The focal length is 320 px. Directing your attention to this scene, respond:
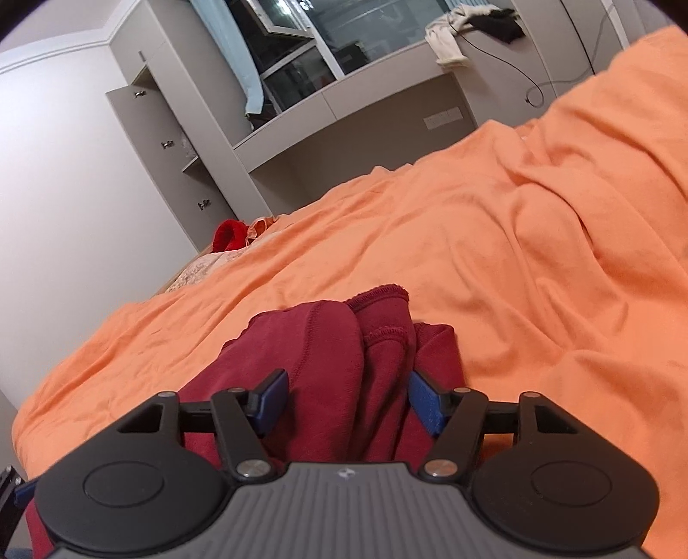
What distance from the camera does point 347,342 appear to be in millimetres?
162

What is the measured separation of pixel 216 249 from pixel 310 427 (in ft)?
4.616

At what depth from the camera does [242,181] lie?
1.919 meters

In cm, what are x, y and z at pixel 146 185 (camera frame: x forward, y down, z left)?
(176.1, -76.6, 138.2)

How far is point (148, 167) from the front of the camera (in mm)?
1780

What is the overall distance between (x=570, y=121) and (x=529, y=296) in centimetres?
29.7

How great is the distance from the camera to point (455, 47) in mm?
1077

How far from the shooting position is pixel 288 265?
446mm

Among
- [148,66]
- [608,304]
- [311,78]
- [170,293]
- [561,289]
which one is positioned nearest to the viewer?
[608,304]

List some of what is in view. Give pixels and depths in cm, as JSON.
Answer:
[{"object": "bunched maroon garment", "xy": [336, 356], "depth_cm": 15.7}, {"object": "orange bedspread", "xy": [537, 266], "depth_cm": 19.5}]

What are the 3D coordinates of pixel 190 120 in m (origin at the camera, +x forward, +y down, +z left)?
(1.713, -1.190, 1.063)

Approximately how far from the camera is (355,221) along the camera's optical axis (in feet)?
1.598

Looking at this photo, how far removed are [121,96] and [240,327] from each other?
246.2 cm

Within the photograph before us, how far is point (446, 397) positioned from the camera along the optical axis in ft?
0.315

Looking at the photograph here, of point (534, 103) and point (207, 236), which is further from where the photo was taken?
point (207, 236)

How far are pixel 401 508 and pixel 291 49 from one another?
8.793 ft

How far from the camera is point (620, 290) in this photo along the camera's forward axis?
14.4cm

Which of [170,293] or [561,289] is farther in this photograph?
[170,293]
